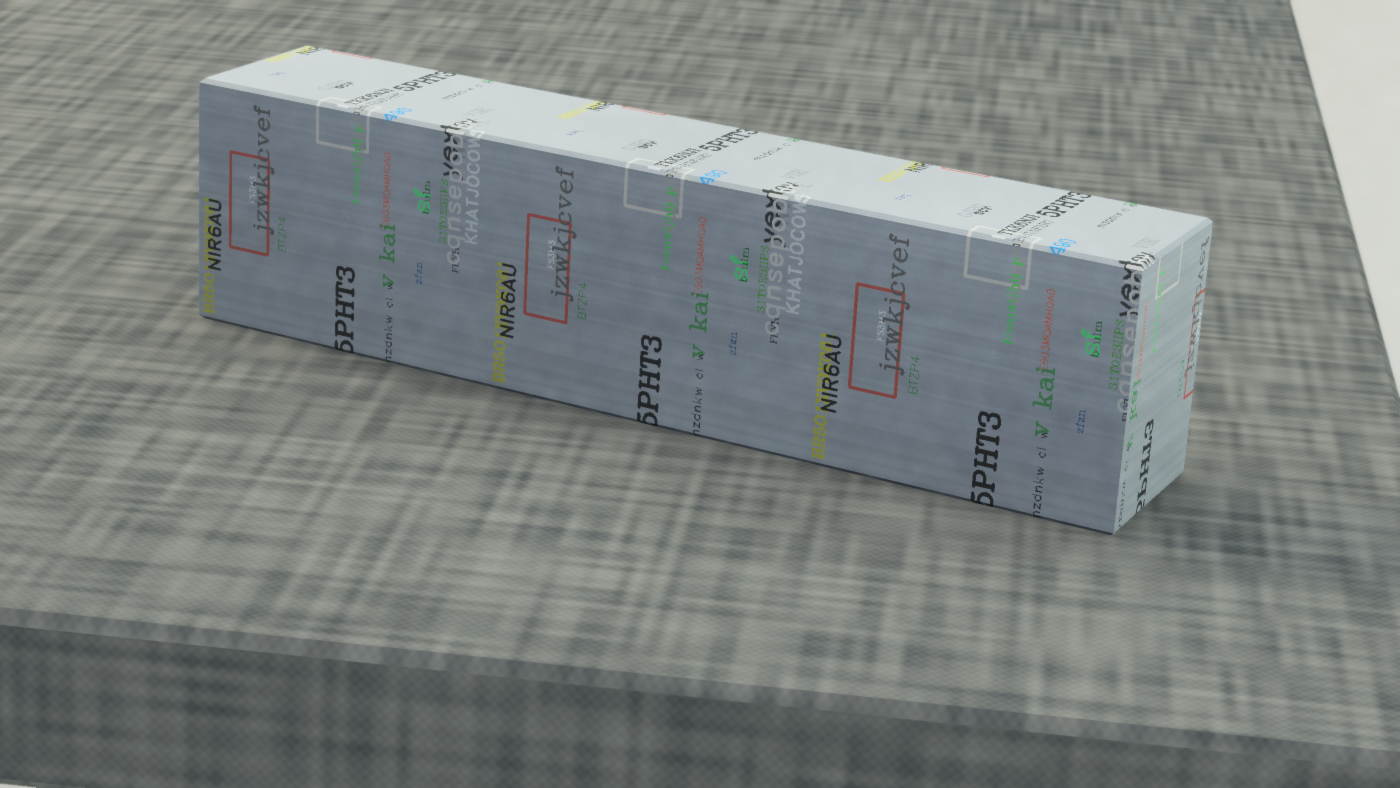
Q: Find the depth of the box at 710,279. In centimetres, please.
A: 54.3
Q: distance camera the spot at pixel 671,273
In centimetres, please.
A: 54.7
Q: What distance separates the spot at pixel 565,299 from the camera? In centimetres, please.
A: 55.9
